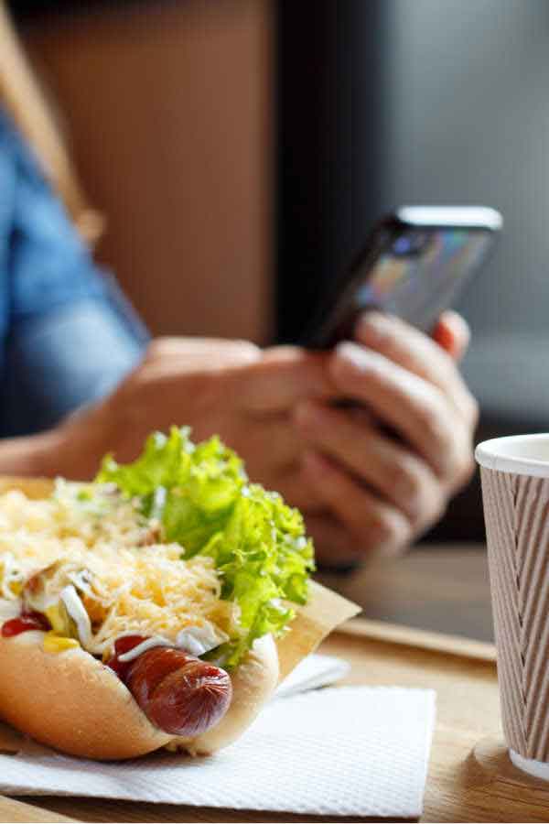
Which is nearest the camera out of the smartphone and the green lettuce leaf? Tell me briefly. the green lettuce leaf
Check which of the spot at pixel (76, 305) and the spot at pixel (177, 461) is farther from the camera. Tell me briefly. That's the spot at pixel (76, 305).
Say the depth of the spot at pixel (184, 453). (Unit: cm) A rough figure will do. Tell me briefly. Around 72 cm.
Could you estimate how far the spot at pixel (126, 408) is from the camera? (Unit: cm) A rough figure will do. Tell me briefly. It's 102 cm away.
